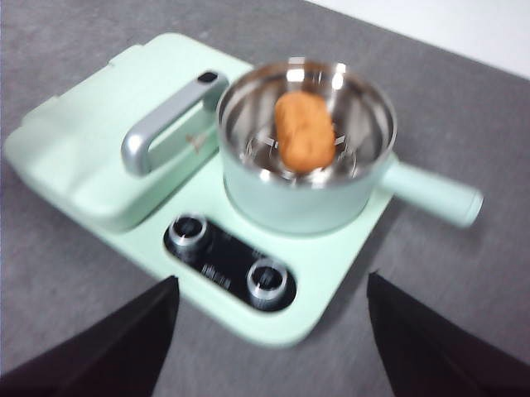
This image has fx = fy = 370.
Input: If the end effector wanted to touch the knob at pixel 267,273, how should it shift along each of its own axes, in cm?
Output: left by 0.4, down by 10.0 and forward by 16.3
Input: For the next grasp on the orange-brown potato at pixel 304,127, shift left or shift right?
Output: right
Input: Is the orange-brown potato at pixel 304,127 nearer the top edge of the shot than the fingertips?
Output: yes
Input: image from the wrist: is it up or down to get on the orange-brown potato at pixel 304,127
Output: up
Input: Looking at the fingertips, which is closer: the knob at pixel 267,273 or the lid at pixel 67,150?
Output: knob
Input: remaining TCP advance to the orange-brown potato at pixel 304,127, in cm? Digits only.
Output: 21.8
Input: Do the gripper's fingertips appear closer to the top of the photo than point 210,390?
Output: yes
